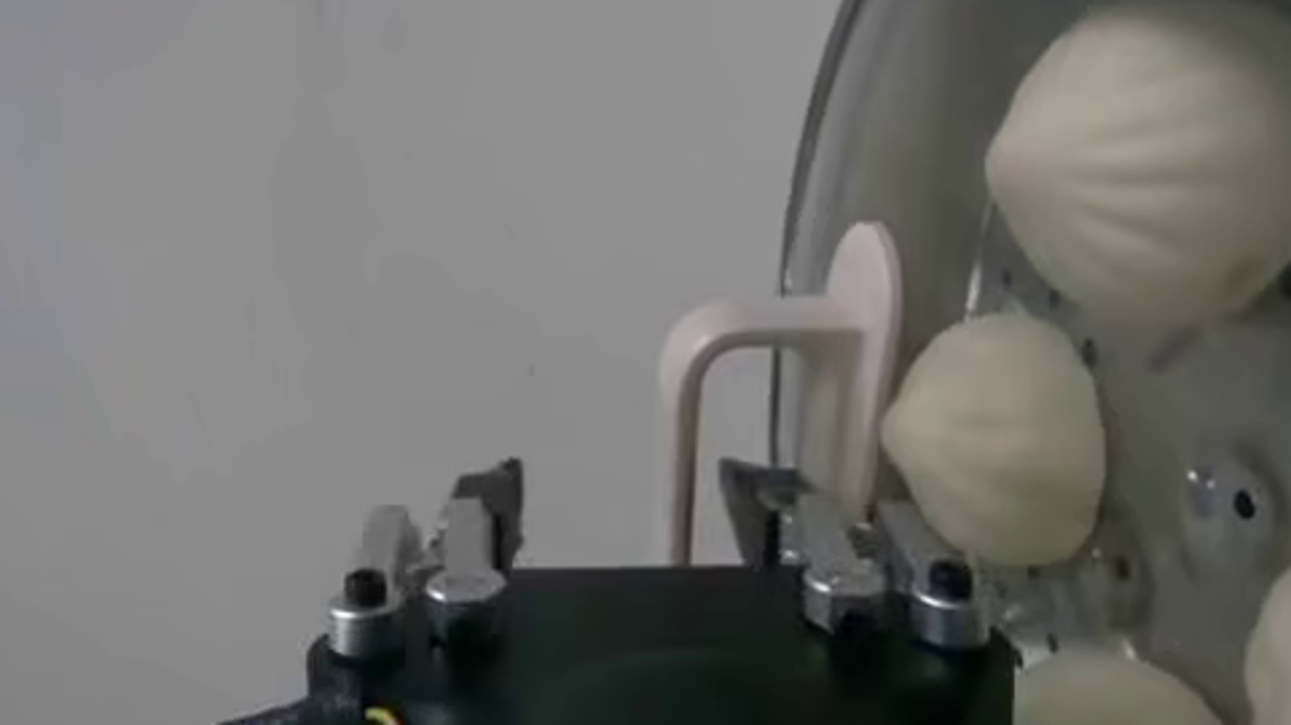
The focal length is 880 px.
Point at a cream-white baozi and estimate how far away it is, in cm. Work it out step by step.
Pixel: (991, 425)
Edge pixels: (942, 333), (1069, 554)
Size in pixels = sqrt((1069 - 942)^2 + (554 - 333)^2) = 255 px
Actual size ≈ 7.2 cm
Depth = focal length * actual size / size in pixels = 880 * 7.2 / 255 = 24.8 cm
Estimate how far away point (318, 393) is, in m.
0.583
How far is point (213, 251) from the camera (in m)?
0.565
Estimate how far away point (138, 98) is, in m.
0.547
